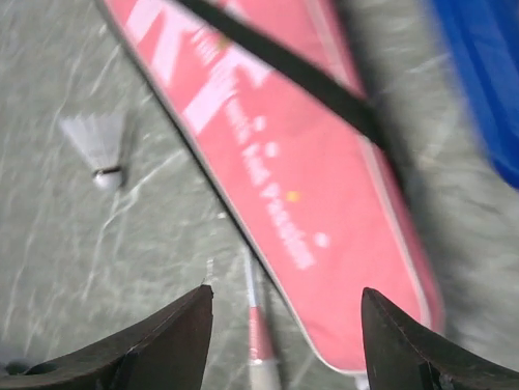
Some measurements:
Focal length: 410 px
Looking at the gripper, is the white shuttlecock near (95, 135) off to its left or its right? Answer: left
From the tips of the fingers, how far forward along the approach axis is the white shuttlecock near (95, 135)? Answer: 12 in
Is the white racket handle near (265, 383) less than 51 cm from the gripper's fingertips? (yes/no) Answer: yes
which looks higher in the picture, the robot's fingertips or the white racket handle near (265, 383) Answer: the robot's fingertips
